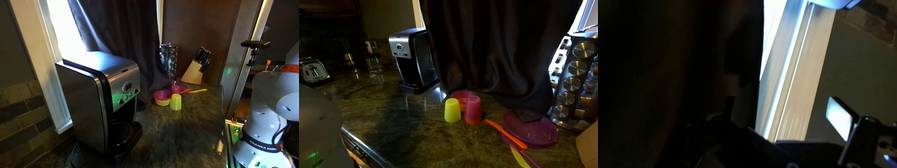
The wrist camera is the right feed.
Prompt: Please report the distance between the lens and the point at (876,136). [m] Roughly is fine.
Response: Around 0.09 meters.

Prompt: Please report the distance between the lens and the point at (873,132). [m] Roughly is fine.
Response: Around 0.10 meters.

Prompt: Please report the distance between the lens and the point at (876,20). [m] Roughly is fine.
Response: Around 0.41 meters.

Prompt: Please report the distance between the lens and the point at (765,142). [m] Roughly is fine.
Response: Around 0.09 meters.

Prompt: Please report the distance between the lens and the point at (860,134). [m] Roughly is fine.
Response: Around 0.09 meters.

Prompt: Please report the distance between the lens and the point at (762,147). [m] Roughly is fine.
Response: Around 0.08 meters.

